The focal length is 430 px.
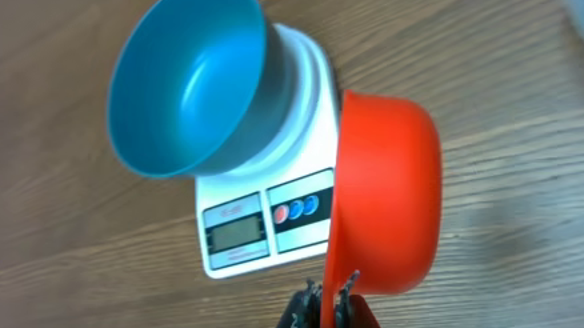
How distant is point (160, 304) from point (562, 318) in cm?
35.1

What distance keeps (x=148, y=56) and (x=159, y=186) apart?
150mm

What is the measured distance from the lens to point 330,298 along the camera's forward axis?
8.5 centimetres

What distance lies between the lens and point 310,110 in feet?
1.164

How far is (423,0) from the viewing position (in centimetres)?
35.5

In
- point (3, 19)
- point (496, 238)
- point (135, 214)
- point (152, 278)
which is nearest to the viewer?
point (496, 238)

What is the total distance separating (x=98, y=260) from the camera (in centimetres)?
51.1

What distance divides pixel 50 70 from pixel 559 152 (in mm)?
696

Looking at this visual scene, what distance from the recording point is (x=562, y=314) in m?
0.248

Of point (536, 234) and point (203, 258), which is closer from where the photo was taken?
point (536, 234)

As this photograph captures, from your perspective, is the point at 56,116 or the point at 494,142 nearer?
the point at 494,142

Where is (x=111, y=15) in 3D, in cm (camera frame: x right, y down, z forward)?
(-25.0, -20.9, 63.2)

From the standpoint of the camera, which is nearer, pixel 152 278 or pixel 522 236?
pixel 522 236

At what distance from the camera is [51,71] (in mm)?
685

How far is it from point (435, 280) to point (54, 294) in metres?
0.455

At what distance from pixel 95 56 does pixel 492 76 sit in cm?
53.5

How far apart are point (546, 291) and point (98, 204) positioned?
0.478 m

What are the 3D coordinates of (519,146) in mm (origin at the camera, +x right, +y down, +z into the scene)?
(158, -13, 285)

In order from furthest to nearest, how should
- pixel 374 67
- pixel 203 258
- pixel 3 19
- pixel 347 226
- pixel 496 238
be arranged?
pixel 3 19, pixel 203 258, pixel 374 67, pixel 496 238, pixel 347 226

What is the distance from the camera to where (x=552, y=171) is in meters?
0.269

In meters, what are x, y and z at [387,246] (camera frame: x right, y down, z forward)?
(0.024, 0.020, 0.105)

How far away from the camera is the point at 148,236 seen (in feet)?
1.552

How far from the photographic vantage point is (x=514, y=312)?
0.864 ft
